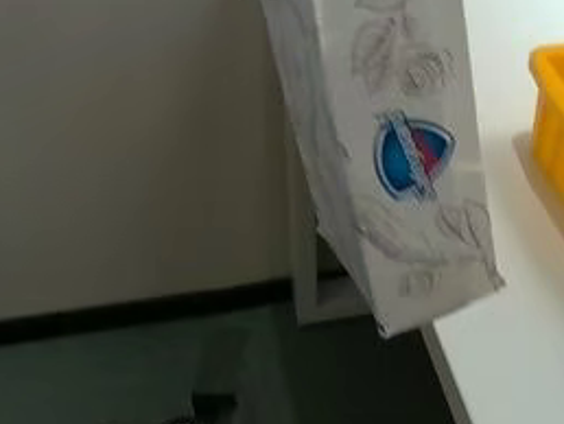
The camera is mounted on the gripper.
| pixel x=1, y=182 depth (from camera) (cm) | 117 |
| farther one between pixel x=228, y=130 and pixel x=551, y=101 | pixel x=228, y=130 |
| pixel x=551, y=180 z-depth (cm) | 58 |
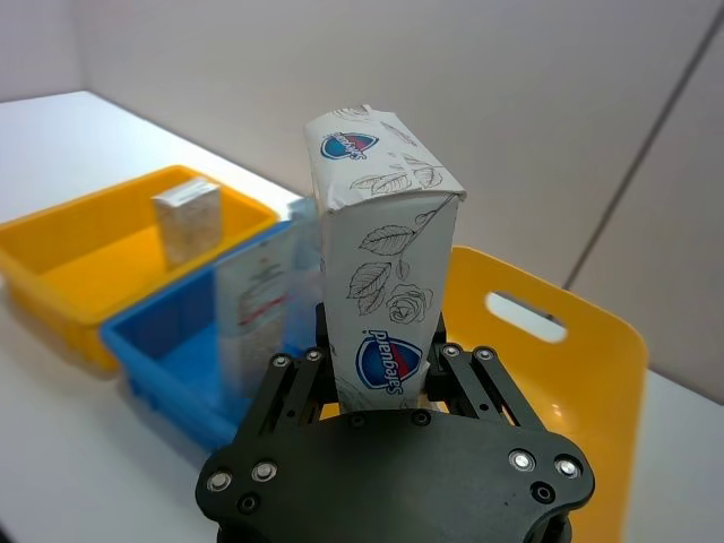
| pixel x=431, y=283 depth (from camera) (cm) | 11 |
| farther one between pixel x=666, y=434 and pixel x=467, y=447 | pixel x=666, y=434 |
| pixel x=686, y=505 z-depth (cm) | 38 |
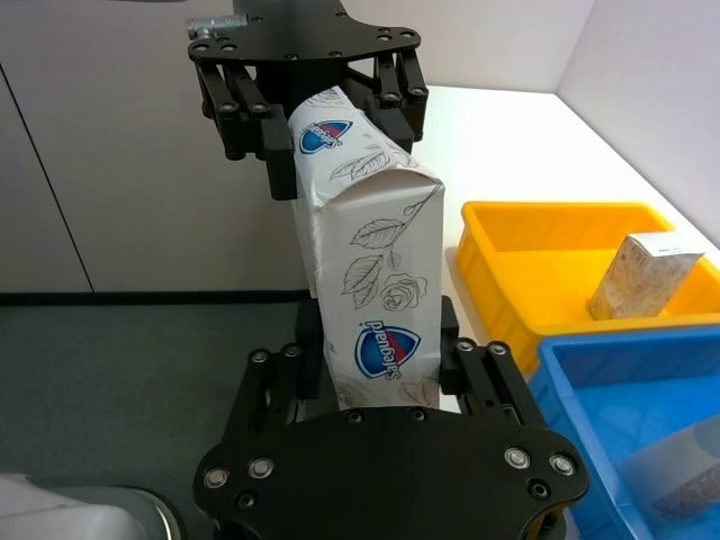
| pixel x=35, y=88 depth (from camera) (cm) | 81 |
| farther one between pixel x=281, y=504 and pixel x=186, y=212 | pixel x=186, y=212 |
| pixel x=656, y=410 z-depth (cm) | 40 |
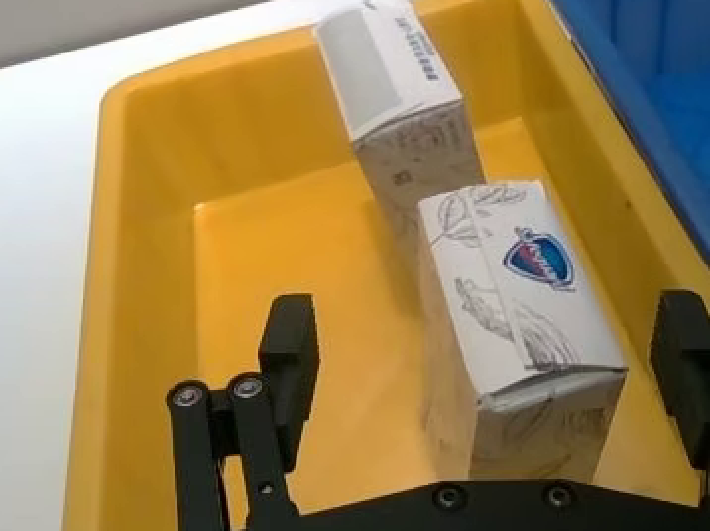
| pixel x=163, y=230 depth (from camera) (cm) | 32 |
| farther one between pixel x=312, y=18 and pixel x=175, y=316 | pixel x=312, y=18 |
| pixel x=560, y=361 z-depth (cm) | 16 |
